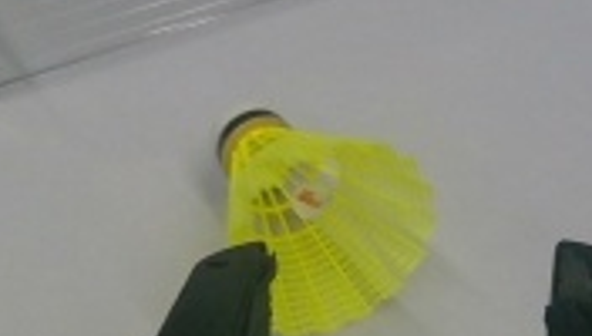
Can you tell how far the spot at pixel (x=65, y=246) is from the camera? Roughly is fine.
around 24 centimetres
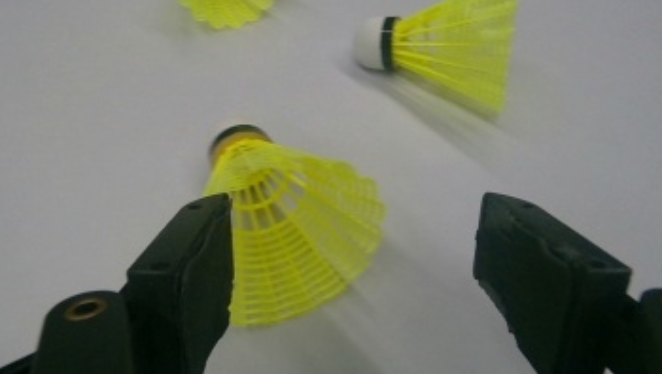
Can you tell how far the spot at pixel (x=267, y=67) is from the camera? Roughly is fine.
around 23 centimetres
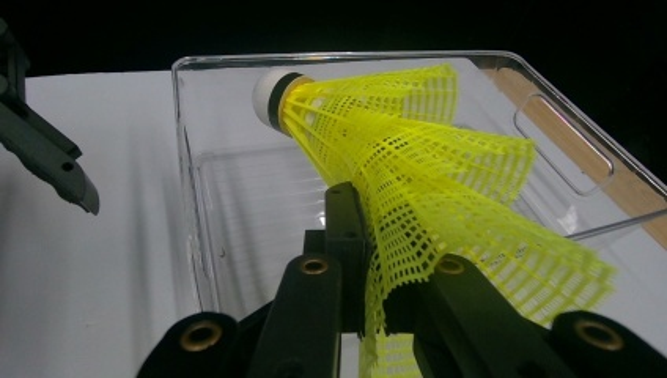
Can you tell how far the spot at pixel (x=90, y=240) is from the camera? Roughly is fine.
around 20 centimetres
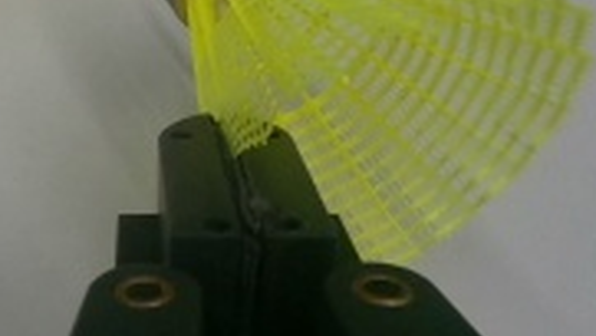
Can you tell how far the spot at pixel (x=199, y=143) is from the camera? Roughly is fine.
around 10 centimetres
